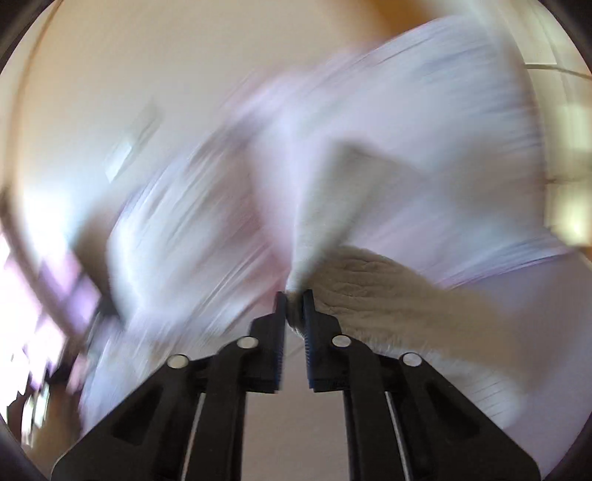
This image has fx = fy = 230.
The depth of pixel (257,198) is 345 millimeters.
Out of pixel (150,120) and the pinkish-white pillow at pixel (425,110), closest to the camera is the pinkish-white pillow at pixel (425,110).
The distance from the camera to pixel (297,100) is 268 millimeters.
